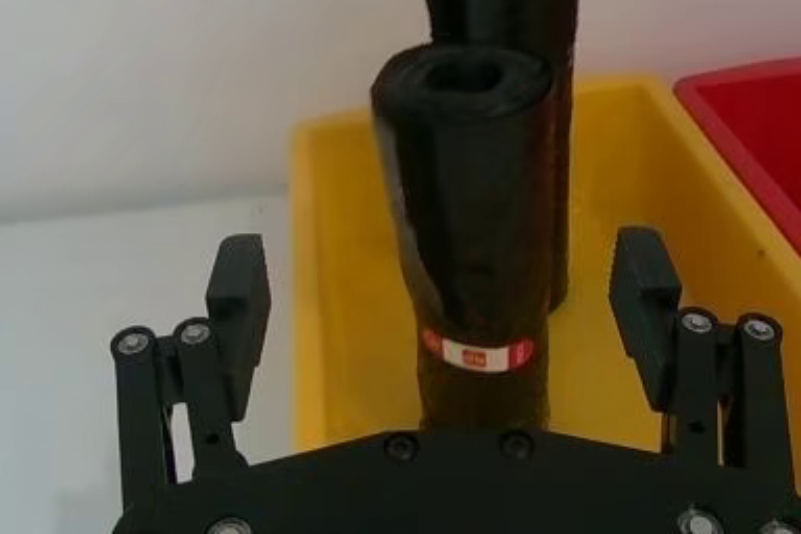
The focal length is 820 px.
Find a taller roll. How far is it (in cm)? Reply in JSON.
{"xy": [466, 128], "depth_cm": 21.1}
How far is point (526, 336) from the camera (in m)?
0.263
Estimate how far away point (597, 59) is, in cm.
44.4
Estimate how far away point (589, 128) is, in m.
0.432
